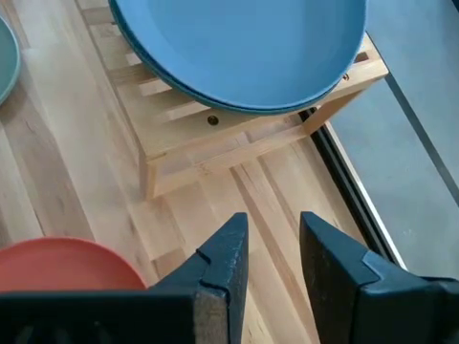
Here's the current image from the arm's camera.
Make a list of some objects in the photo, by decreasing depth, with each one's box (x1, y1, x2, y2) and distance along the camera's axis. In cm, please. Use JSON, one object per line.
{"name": "blue plate", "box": [111, 0, 366, 114], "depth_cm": 24.6}
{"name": "wooden rack", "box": [83, 7, 388, 199], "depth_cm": 22.7}

